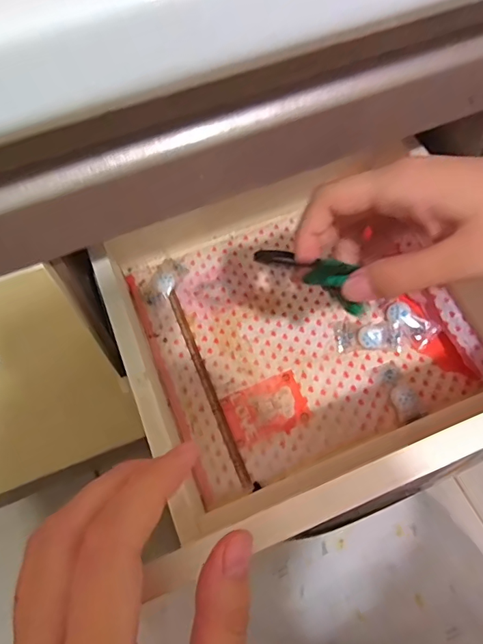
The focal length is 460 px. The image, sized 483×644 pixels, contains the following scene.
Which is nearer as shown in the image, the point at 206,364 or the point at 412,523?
the point at 206,364

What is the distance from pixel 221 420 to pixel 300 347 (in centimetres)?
8.5

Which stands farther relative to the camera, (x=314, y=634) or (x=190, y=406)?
(x=314, y=634)

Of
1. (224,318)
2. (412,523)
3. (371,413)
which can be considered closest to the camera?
(371,413)

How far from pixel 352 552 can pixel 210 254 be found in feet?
0.982

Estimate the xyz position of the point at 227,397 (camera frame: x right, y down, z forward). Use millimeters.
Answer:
(-11, 59, 355)

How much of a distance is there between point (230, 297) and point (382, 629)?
31.8 cm

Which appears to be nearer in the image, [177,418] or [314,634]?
[177,418]

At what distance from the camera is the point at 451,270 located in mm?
212

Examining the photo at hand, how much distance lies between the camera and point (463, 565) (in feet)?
1.408

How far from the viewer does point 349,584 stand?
414mm

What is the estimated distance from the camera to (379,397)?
35.1 cm

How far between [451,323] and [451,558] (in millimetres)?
231

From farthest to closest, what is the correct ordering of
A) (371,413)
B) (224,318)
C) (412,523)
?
(412,523) → (224,318) → (371,413)

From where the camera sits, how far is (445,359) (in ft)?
1.193

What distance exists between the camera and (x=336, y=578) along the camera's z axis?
1.365ft

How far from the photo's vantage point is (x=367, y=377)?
358 mm

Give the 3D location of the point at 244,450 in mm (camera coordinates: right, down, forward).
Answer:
(2, 95, 340)

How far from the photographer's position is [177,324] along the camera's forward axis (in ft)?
1.252

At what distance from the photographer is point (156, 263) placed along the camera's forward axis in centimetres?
40.4

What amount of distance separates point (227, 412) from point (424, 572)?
24.1 centimetres

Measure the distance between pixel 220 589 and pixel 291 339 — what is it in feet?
0.787

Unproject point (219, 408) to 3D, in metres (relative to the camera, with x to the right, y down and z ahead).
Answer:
(-0.017, 0.066, 0.353)
